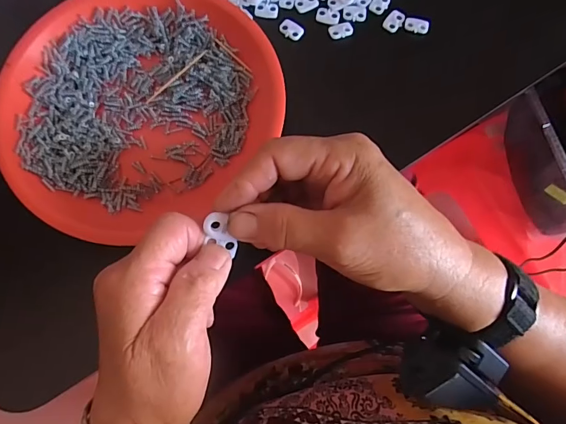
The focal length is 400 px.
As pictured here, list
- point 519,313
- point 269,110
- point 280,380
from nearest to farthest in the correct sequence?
point 519,313 < point 269,110 < point 280,380

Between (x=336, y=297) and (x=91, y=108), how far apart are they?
13.24 inches

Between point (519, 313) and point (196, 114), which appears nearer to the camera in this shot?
point (519, 313)

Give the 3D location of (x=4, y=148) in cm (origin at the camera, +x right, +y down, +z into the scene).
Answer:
(-18.6, -4.3, 26.7)

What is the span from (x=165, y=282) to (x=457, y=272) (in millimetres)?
145

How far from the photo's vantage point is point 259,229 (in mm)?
204

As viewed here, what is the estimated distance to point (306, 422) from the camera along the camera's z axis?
0.27 metres

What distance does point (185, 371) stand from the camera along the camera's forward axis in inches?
6.96

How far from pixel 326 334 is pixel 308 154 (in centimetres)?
34.3

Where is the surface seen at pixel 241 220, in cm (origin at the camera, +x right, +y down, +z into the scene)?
(-2.1, 0.5, 20.6)

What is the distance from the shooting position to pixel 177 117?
296 millimetres

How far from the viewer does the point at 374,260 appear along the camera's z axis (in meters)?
0.19

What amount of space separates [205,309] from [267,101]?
0.15m

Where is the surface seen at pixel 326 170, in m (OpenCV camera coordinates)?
(0.021, -0.020, 0.196)

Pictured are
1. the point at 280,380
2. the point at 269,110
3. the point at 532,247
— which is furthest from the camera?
the point at 532,247

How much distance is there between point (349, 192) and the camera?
0.643 feet

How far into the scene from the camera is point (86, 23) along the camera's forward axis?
297 millimetres

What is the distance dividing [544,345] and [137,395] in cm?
22.0

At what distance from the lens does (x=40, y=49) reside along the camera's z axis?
0.29 meters

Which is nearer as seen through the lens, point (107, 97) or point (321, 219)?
point (321, 219)

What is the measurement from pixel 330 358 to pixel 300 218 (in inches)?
8.08

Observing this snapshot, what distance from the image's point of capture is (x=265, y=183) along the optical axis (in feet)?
0.67

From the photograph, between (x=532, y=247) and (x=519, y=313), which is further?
(x=532, y=247)
